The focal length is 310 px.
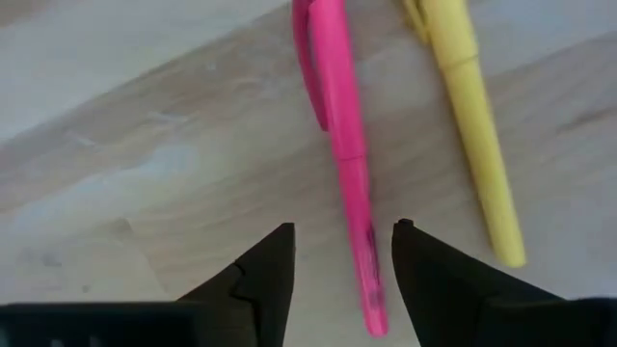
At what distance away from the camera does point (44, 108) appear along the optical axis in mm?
134

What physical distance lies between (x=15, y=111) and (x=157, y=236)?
0.082m

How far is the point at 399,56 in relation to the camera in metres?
0.109

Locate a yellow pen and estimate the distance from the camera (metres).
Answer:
[472, 126], 0.111 metres

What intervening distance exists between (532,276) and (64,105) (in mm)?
211

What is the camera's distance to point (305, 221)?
0.134 metres

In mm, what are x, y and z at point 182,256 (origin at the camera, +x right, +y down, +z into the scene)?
(-61, 38, 148)

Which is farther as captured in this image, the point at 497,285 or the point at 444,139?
the point at 444,139

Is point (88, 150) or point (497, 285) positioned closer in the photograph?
point (497, 285)

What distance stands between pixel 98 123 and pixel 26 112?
1.34 inches

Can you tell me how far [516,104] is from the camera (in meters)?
0.109

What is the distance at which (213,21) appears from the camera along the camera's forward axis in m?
0.114

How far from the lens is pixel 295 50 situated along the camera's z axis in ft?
0.372

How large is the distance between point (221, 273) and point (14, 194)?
0.484 feet

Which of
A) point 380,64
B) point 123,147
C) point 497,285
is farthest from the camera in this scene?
point 123,147

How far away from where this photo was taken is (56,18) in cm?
12.1

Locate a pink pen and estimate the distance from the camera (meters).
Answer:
(339, 145), 0.116 meters

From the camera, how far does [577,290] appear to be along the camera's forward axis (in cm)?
12.8

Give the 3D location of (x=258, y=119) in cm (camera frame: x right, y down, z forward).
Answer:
(-2.1, -2.3, 12.3)
